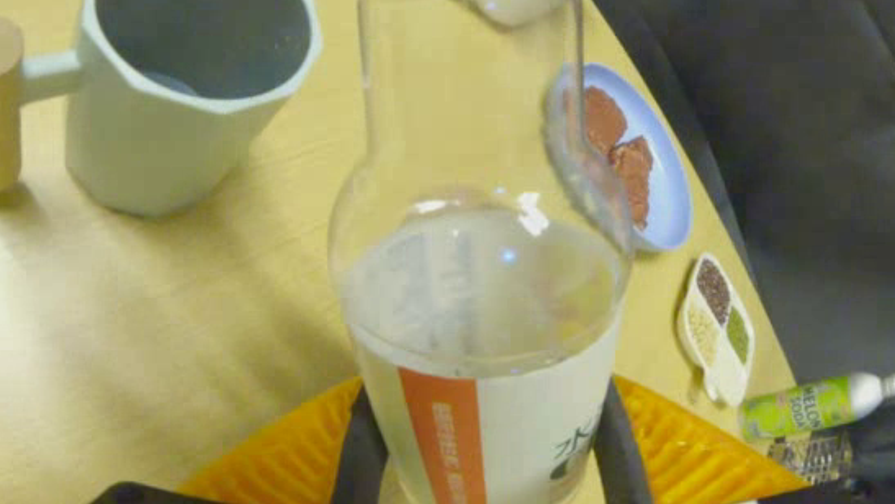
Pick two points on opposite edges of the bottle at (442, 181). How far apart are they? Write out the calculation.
True size ≈ 4.9 cm
Endpoints: (347, 181), (617, 181)
Size in the image = 617 - 347 = 270 px
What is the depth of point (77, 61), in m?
0.112
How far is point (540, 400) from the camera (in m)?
0.094
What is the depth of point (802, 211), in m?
0.740
